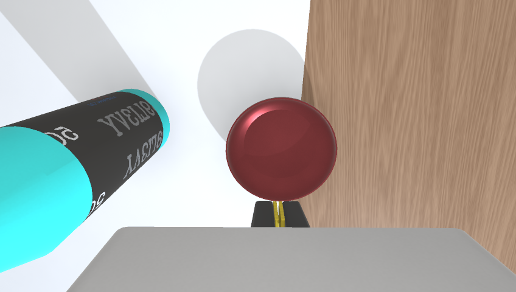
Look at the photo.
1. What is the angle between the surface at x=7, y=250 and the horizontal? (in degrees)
67°.
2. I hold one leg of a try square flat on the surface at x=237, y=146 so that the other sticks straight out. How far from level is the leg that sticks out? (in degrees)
50°.
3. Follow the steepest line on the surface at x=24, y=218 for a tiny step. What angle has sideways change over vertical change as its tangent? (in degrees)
23°.
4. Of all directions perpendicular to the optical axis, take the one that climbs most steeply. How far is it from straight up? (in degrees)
70°.
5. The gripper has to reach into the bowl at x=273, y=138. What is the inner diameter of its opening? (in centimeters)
8.2 cm.
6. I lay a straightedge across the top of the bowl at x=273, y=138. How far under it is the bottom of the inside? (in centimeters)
1.7 cm.
